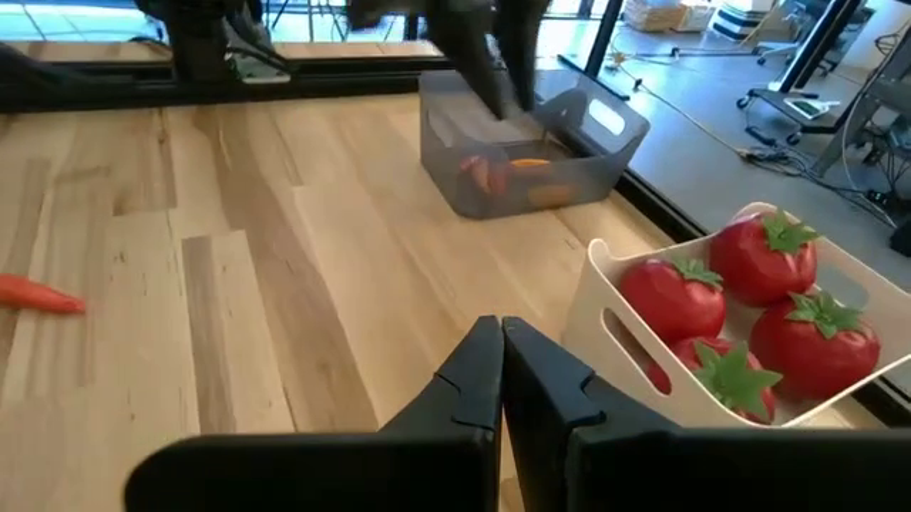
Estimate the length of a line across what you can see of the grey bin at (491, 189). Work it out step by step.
True size ≈ 20.4 cm
Edges: (422, 145), (640, 142)
Size in the image = √((640 - 422)² + (145 - 142)²) = 218 px
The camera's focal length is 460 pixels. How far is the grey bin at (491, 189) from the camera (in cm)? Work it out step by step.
Distance = focal length · true size / size in the image = 460 · 20.4 / 218 = 43.0 cm
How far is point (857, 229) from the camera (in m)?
2.329
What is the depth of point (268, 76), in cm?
51.4
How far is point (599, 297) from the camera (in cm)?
27.0
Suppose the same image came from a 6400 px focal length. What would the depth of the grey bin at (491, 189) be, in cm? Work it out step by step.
Distance = focal length · true size / size in the image = 6400 · 20.4 / 218 = 598.9 cm
